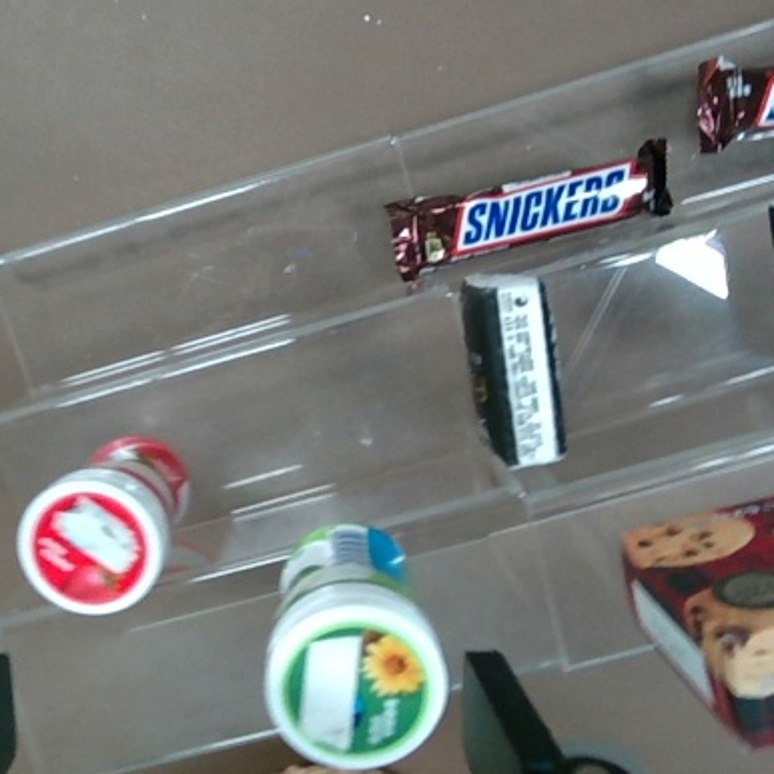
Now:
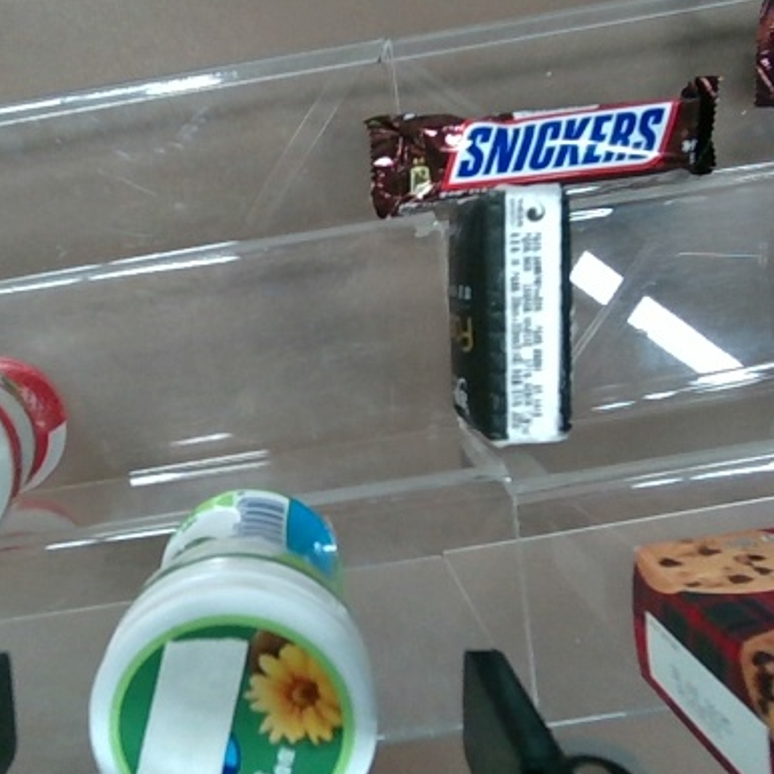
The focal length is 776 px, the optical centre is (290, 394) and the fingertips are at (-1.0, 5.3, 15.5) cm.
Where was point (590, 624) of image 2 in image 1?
[599, 590]
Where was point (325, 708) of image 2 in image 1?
[412, 671]
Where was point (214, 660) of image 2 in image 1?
[340, 650]
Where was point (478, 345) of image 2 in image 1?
[490, 397]
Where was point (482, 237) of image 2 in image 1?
[484, 321]
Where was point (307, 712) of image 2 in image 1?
[402, 675]
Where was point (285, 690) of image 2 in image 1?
[386, 663]
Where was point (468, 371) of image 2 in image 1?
[486, 415]
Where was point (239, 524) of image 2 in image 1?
[336, 553]
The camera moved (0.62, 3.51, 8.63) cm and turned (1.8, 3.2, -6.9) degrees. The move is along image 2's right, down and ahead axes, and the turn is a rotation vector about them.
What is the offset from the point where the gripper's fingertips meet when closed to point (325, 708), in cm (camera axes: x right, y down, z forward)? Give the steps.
Same point in image 1: (412, 671)
Lens distortion: small
With the camera's turn undone = (412, 671) rotated by (-1.8, -3.2, 6.9) degrees = (334, 707)
Shift in x = 334 − 325 = 9 px, too small to triangulate
Depth ≈ 14.2 cm
Right of the camera = (x − centre x) × depth ÷ focal length = (325 − 290) × 14.2 ÷ 776 = 0.6 cm
Down from the camera = (y − centre y) × depth ÷ focal length = (708 − 394) × 14.2 ÷ 776 = 5.7 cm
Offset = (right, down, depth) − fingertips = (0.6, 5.7, 14.2) − (-1.0, 5.3, 15.5) = (1.6, 0.4, -1.3) cm
Would closing now pinch that exact spot? yes
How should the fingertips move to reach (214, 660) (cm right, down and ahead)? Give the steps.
Same point in image 1: (340, 650)
Lens distortion: small
With the camera's turn undone = (340, 650) rotated by (-1.8, -3.2, 6.9) degrees = (264, 679)
Shift in x = 264 − 214 = 50 px
Pixels from centre = 264 − 290 = -26 px
Depth = (focal length × move right − pixels from centre × move ahead) ÷ shift = (776 × 0.62 − (-26) × 8.63) ÷ 50 = (481.12 − (-224.38)) ÷ 50 = 705.5 ÷ 50 = 14.1 cm
Right of the camera = (x − centre x) × depth ÷ focal length = (214 − 290) × 14.1 ÷ 776 = -1.4 cm
Down from the camera = (y − centre y) × depth ÷ focal length = (660 − 394) × 14.1 ÷ 776 = 4.8 cm
Offset = (right, down, depth) − fingertips = (-1.4, 4.8, 14.1) − (-1.0, 5.3, 15.5) = (-0.4, -0.5, -1.4) cm
Would closing now pinch that exact spot? yes
